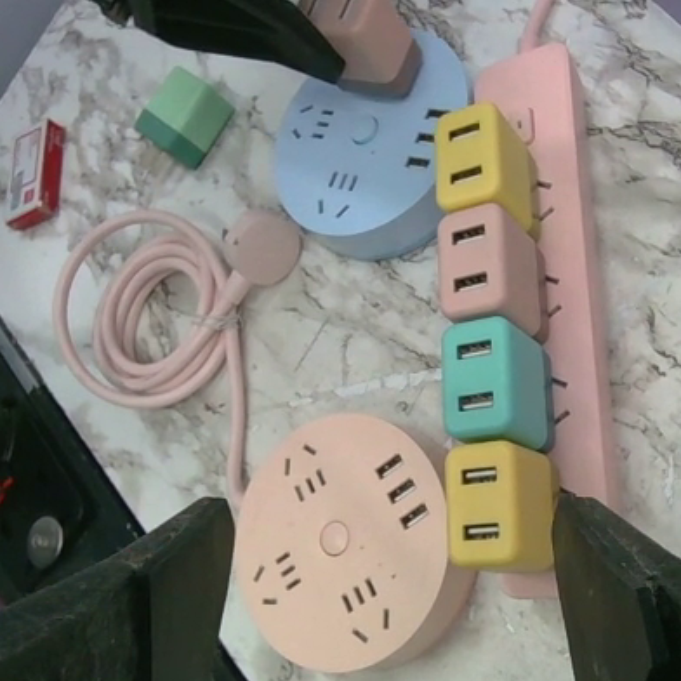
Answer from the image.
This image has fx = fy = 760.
If the teal cube plug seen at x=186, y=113 were pushed a little toward the right edge of the frame, would it get farther from the centre? Return JSON. -> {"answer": "no"}
If this photo were rotated a quarter turn clockwise, would the long pink power strip end up below or above the teal cube plug? Return JSON. -> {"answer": "below"}
After a left-right mirror of this image, would the long pink power strip sit in the right or left half? Return JSON. -> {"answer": "left"}
